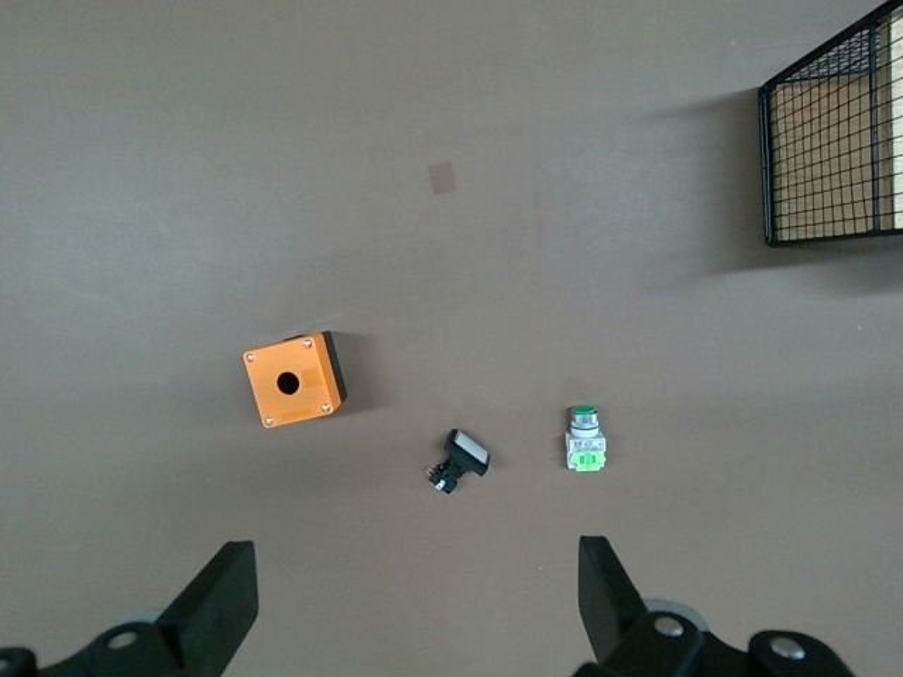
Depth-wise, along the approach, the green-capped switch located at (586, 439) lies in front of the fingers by 38.7 cm.
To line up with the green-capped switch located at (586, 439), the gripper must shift right.
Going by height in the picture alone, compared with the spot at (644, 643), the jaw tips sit higher.
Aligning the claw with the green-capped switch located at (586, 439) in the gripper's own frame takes 14.2 cm right and 6.8 cm down.
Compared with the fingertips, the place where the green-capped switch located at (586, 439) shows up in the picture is higher.
